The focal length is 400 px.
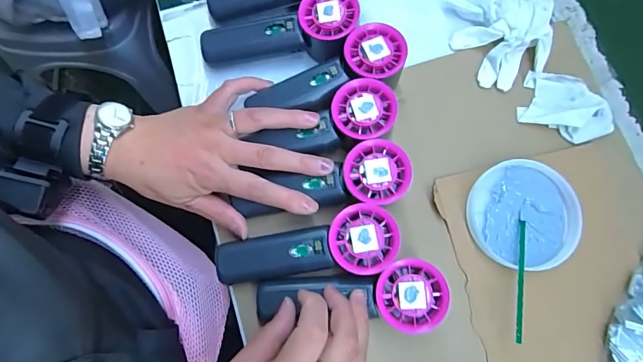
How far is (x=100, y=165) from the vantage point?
33.4 centimetres

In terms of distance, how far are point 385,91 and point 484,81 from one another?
127mm

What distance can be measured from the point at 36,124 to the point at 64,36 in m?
0.510

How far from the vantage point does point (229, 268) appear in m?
0.340

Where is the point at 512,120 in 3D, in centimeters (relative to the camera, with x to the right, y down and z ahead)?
(19.5, -6.2, 40.8)

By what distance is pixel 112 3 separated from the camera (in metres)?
0.668

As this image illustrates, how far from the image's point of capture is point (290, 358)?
25.4 centimetres

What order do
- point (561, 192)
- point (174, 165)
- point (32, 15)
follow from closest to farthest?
point (174, 165) → point (561, 192) → point (32, 15)

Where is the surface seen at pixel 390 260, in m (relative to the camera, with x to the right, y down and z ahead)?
(0.056, 0.064, 0.322)

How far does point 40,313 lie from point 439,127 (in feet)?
1.150

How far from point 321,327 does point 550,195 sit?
0.850ft

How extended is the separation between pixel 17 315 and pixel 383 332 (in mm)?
293

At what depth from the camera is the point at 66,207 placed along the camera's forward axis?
0.378 metres

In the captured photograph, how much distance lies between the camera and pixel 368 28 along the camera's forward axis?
37.1cm

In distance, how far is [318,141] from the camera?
1.188 ft

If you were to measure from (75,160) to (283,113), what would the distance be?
0.177m

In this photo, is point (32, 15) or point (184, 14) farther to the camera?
point (32, 15)

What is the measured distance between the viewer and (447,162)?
1.291ft

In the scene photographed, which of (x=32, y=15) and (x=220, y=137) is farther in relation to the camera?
(x=32, y=15)

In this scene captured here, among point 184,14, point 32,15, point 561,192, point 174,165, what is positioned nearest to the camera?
point 174,165

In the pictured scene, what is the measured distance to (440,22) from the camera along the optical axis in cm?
43.4

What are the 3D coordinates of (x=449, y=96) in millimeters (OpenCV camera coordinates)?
(132, -87, 411)

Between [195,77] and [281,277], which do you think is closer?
[281,277]
